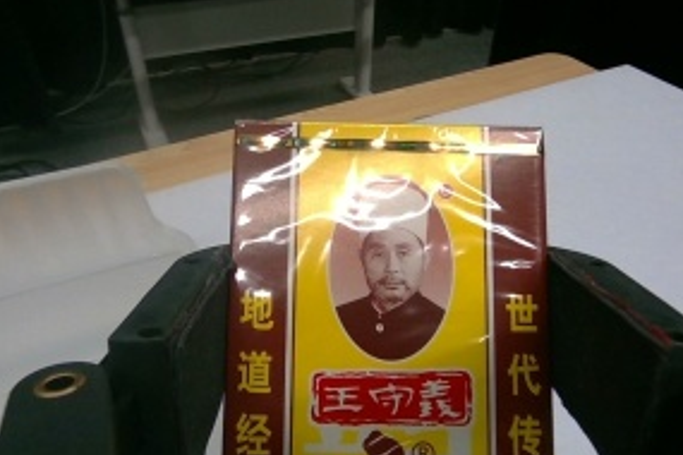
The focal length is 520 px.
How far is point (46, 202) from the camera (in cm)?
23.9
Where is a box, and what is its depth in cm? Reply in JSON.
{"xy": [389, 446], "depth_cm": 8.3}
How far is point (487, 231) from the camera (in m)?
0.090
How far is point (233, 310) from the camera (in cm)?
8.8
